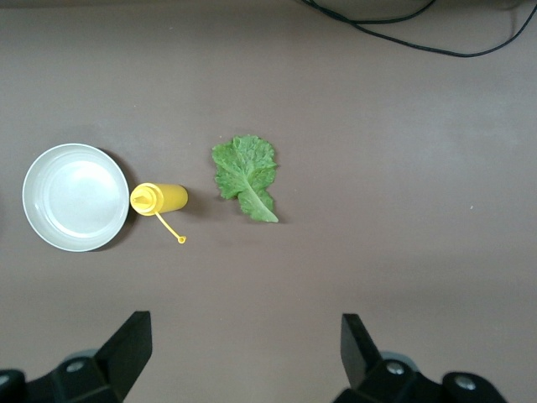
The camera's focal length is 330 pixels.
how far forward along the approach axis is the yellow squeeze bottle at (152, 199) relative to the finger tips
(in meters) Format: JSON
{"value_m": 0.259}

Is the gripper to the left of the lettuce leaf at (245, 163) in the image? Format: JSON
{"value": false}

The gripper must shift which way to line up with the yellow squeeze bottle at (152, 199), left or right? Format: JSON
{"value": "left"}

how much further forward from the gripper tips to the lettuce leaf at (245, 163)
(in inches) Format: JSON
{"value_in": 16.9}

